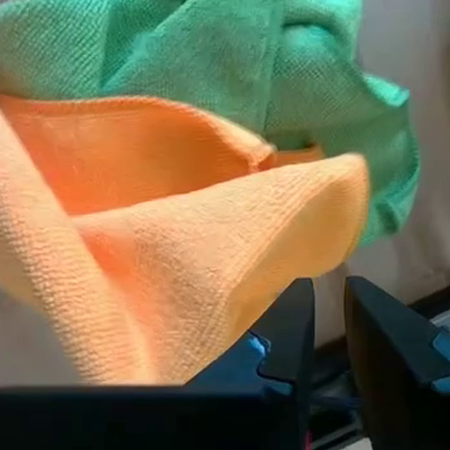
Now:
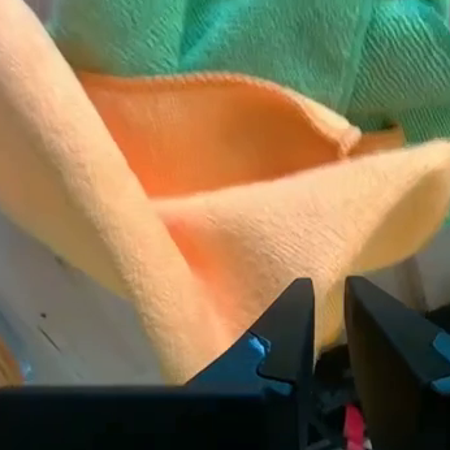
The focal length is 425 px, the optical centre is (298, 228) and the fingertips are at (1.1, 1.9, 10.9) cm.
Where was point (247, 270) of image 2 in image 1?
[162, 276]
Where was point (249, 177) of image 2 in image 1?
[166, 193]
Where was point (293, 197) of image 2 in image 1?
[203, 206]
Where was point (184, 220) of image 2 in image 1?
[100, 232]
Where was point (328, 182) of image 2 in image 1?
[236, 192]
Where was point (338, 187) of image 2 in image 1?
[245, 196]
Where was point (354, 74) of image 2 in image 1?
[266, 97]
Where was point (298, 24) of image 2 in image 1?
[209, 52]
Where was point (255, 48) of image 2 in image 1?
[171, 74]
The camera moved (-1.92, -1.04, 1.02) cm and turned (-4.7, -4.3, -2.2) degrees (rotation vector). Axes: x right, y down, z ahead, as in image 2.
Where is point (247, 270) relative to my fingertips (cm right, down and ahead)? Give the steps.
Same point in image 1: (162, 276)
Lens distortion: small
Without the rotation = (162, 276) rotated by (4.7, 4.3, 2.2) degrees = (196, 236)
Disparity in x = 196 - 247 = -51 px
Pixels from centre = 196 - 298 = -102 px
Depth = (focal length * move right - pixels from centre * move ahead) / disparity = (425 * (-1.92) - (-102) * 1.02) / (-51) = (-816 - (-104.04)) / (-51) = -711.96 / (-51) = 14.0 cm
Right of the camera = (x - centre x) * depth / focal length = (247 - 298) * 14.0 / 425 = -1.7 cm
Down from the camera = (y - centre y) * depth / focal length = (270 - 228) * 14.0 / 425 = 1.4 cm
From the fingertips = (right, down, depth) - fingertips = (-1.7, 1.4, 14.0) - (1.1, 1.9, 10.9) = (-2.8, -0.5, 3.1) cm
Between the fingers? no
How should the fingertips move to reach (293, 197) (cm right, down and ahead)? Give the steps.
Same point in image 1: (203, 206)
Lens distortion: small
Without the rotation = (203, 206) rotated by (4.7, 4.3, 2.2) degrees = (237, 168)
Disparity in x = 237 - 293 = -56 px
Pixels from centre = 237 - 298 = -61 px
Depth = (focal length * move right - pixels from centre * move ahead) / disparity = (425 * (-1.92) - (-61) * 1.02) / (-56) = (-816 - (-62.22)) / (-56) = -753.78 / (-56) = 13.5 cm
Right of the camera = (x - centre x) * depth / focal length = (293 - 298) * 13.5 / 425 = -0.2 cm
Down from the camera = (y - centre y) * depth / focal length = (197 - 228) * 13.5 / 425 = -1.0 cm
From the fingertips = (right, down, depth) - fingertips = (-0.2, -1.0, 13.5) - (1.1, 1.9, 10.9) = (-1.3, -2.9, 2.6) cm
Between the fingers? no
